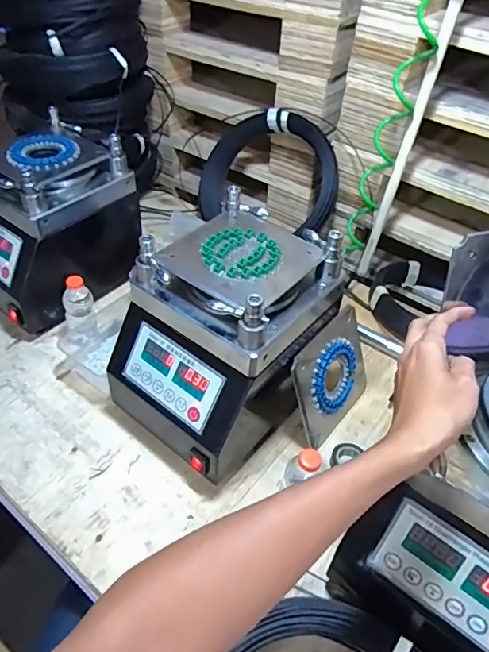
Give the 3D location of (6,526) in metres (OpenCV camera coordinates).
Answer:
(-0.663, 0.559, 1.344)

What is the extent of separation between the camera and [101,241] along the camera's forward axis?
990mm

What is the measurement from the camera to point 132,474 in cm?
71.2

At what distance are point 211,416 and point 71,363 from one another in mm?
355

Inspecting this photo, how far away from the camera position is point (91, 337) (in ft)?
2.901

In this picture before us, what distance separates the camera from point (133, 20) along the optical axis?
3.606ft

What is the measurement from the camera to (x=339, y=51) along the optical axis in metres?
0.963

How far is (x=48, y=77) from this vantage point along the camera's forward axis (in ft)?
3.384

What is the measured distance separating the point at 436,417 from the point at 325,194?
0.694m

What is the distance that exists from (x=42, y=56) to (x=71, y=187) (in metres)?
0.400

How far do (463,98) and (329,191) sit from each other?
0.929ft

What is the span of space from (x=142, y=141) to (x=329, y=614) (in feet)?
3.591

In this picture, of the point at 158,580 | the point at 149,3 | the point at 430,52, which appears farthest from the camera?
the point at 149,3

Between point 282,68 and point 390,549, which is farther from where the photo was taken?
point 282,68

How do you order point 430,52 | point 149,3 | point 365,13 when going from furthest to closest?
point 149,3, point 365,13, point 430,52

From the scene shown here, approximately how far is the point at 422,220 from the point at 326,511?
0.844 m

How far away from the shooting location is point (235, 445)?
0.725 m

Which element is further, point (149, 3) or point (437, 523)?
point (149, 3)

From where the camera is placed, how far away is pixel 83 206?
846 millimetres

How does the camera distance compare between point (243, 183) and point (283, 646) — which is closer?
point (283, 646)

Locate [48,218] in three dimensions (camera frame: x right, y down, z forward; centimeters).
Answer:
(-32.2, -17.5, 79.0)

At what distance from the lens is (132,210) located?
97.7 cm

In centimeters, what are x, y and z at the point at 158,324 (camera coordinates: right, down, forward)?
(-11.8, -0.2, 66.2)
